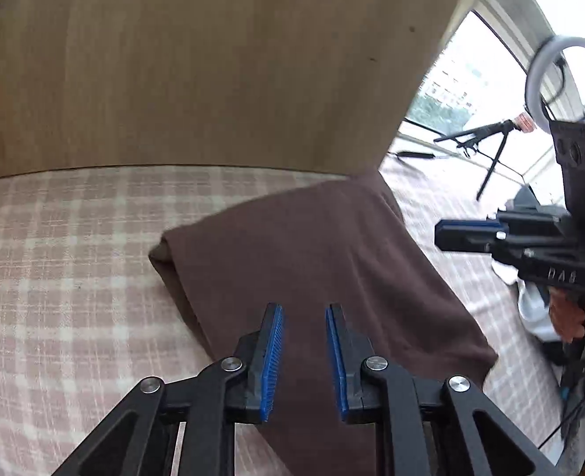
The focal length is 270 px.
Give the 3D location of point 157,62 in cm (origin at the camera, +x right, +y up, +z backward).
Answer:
(-11.8, 14.9, -17.5)

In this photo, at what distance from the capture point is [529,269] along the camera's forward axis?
0.447 feet

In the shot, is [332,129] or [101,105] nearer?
[101,105]

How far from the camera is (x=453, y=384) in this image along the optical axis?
6.0 cm

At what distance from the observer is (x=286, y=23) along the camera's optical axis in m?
0.187

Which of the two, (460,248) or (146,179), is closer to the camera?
(460,248)

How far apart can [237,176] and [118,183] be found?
137 mm

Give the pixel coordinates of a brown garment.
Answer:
[310, 249]

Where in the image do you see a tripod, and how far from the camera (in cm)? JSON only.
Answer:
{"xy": [507, 127], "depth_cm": 40.3}

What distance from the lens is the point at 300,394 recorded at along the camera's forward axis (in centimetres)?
16.5

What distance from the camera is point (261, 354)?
0.276ft

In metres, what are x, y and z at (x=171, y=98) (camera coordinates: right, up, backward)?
(-0.111, 0.125, -0.205)

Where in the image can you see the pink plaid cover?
(67,249)

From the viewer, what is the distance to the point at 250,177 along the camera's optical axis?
1.012 feet

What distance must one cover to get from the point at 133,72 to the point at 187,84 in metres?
0.053

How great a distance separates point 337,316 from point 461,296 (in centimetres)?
31.8

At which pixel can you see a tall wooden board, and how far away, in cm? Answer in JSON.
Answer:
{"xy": [222, 50], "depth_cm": 18.8}

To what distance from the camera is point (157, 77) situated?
0.607ft

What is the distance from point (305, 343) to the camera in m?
0.182

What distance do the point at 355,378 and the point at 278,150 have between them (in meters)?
0.270
